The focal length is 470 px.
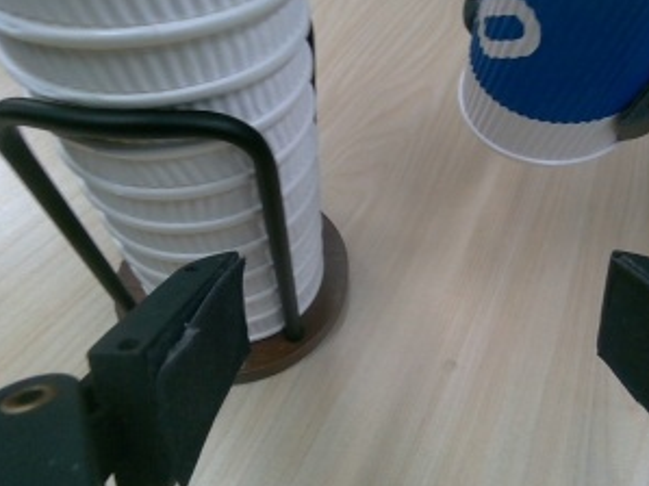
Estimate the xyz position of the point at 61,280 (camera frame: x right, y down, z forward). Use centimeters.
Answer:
(-12.5, 1.8, 24.1)

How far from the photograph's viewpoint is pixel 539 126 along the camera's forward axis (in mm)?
158

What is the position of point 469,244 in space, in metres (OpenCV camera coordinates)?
(0.081, 0.001, 0.253)

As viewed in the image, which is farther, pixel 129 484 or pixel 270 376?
pixel 270 376

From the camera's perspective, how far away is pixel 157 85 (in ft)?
0.359

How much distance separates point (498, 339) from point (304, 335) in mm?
92

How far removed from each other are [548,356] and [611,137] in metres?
0.105

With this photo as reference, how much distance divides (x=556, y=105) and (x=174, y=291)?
13.4 cm

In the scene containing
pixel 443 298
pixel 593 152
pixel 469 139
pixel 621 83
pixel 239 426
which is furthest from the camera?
pixel 469 139

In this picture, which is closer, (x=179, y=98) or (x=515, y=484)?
(x=179, y=98)

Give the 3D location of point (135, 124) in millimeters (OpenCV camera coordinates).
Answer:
(-42, -27, 111)

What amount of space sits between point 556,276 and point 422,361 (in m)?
0.092

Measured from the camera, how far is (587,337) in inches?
8.52

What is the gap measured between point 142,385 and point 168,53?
0.071 m

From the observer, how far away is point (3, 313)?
0.230 m

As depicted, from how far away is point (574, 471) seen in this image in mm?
179

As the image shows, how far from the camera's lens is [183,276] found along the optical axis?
9.0 centimetres

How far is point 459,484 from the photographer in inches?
7.01

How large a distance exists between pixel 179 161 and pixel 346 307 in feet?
0.411

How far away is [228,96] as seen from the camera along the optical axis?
11.8 cm

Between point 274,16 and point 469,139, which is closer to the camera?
point 274,16

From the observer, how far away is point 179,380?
0.240 feet

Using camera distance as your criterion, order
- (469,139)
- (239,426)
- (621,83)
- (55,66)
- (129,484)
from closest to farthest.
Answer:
(129,484) < (55,66) < (621,83) < (239,426) < (469,139)
